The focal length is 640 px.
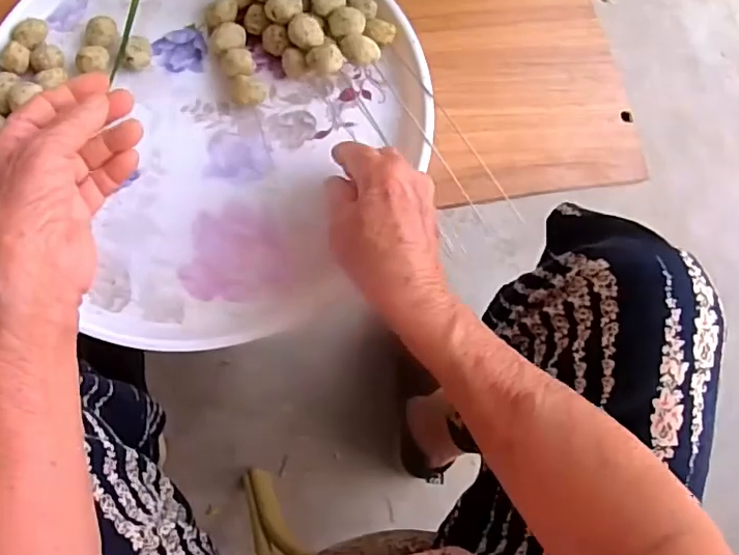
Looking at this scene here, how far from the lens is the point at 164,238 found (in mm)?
446

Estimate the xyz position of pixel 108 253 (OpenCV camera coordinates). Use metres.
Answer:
(-0.186, -0.022, 0.434)

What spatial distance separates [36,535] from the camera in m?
0.231

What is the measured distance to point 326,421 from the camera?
0.742 meters

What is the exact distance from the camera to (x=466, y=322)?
1.130ft

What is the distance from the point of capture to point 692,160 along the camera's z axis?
2.974 feet

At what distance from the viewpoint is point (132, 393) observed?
1.401ft

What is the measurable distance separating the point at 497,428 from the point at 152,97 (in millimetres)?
345

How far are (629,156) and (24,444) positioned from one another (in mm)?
506

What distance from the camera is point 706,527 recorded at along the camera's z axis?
26.4 cm

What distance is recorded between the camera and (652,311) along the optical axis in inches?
14.06

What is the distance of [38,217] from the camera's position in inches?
10.02

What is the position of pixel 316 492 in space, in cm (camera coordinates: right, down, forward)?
(-6.4, 26.0, 74.4)

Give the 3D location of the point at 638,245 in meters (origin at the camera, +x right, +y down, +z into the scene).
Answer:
(0.171, -0.025, 0.382)
